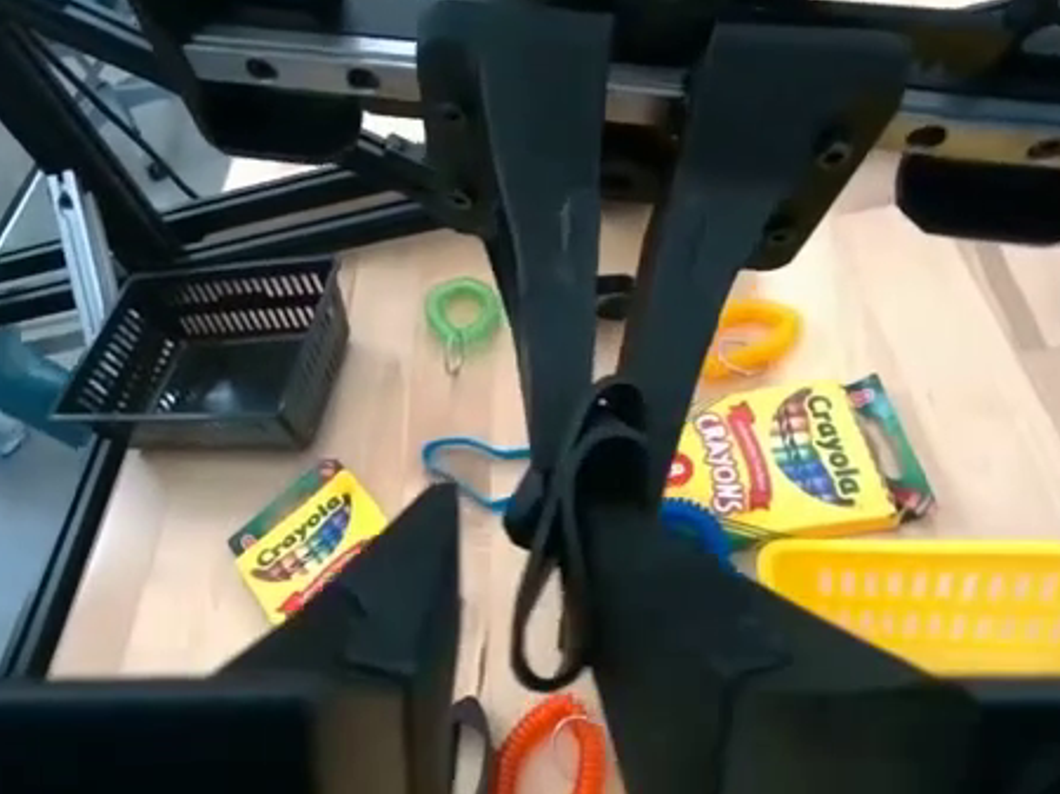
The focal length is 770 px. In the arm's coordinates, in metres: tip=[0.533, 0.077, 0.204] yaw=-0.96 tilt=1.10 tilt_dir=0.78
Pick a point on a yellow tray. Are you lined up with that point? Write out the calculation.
Yellow tray: at (981, 606)
Spot straight below the gripper: below the image
Error right in the image ≈ 0.109 m
Error up in the image ≈ 0.051 m
Image right, in the arm's axes = (cos(yaw), sin(yaw)) = (cos(-0.96), sin(-0.96)) = (0.574, -0.819)
Image up, in the arm's axes = (-sin(yaw), cos(yaw)) = (0.819, 0.574)
Move = error right * image right + error up * image up = 0.109 * (0.574, -0.819) + 0.051 * (0.819, 0.574) = (0.104, -0.060) m
Target = tip + move = (0.533, 0.077) + (0.104, -0.060) = (0.637, 0.017) m
Length of the move = sqrt(0.104^2 + (-0.060)^2) = 0.120 m
Lined up (within 0.02 m)? 0.120 >= 0.02, so no
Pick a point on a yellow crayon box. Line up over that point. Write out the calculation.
Yellow crayon box: at (321, 521)
Spot straight below the gripper: below the image
Error right in the image ≈ -0.146 m
Error up in the image ≈ 0.140 m
Image right, in the arm's axes = (cos(yaw), sin(yaw)) = (cos(-0.96), sin(-0.96)) = (0.574, -0.819)
Image up, in the arm's axes = (-sin(yaw), cos(yaw)) = (0.819, 0.574)
Move = error right * image right + error up * image up = -0.146 * (0.574, -0.819) + 0.140 * (0.819, 0.574) = (0.031, 0.200) m
Target = tip + move = (0.533, 0.077) + (0.031, 0.200) = (0.564, 0.277) m
Length of the move = sqrt(0.031^2 + 0.200^2) = 0.202 m
Lined up before moving (within 0.02 m)? 0.202 >= 0.02, so no
